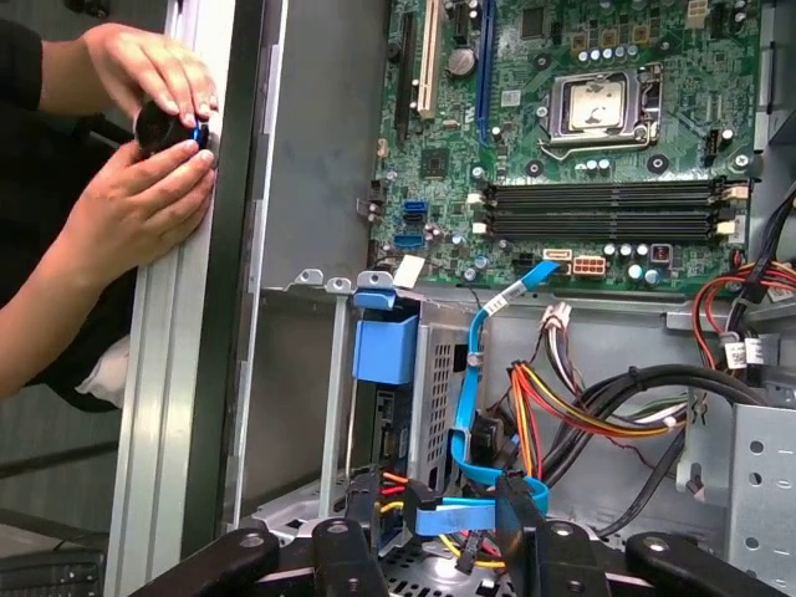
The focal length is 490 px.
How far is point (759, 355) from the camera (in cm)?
24.2
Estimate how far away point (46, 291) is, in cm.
47.7
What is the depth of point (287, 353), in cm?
29.6
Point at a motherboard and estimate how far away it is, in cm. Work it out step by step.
Position in the image: (576, 133)
Edge pixels: (380, 135), (751, 149)
Size in pixels = √((751 − 380)² + (149 − 135)²) = 371 px
Actual size ≈ 24.6 cm
Depth = focal length × actual size / size in pixels = 490 × 24.6 / 371 = 32.5 cm
